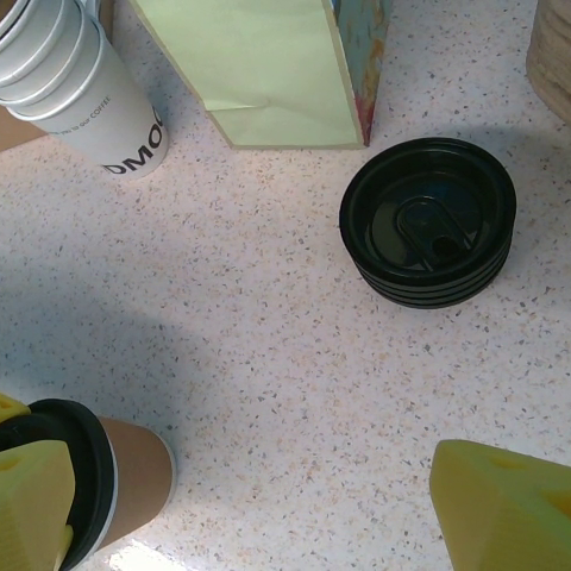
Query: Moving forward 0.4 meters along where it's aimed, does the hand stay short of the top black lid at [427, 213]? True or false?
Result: False.
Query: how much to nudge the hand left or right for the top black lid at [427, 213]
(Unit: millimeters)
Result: 102 right
